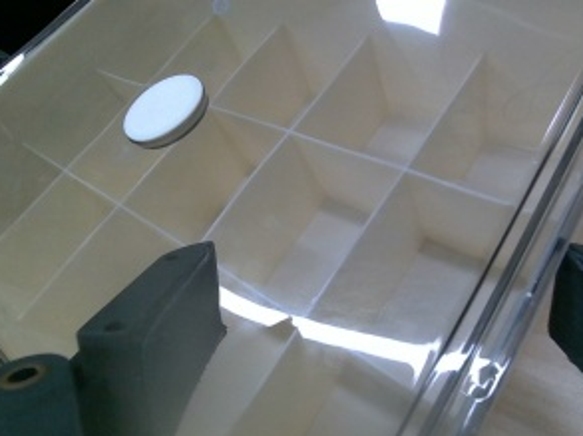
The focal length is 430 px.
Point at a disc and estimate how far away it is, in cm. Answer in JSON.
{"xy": [164, 110], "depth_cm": 16.0}
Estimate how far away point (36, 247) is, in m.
0.222
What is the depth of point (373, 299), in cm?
16.7
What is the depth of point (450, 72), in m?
0.185
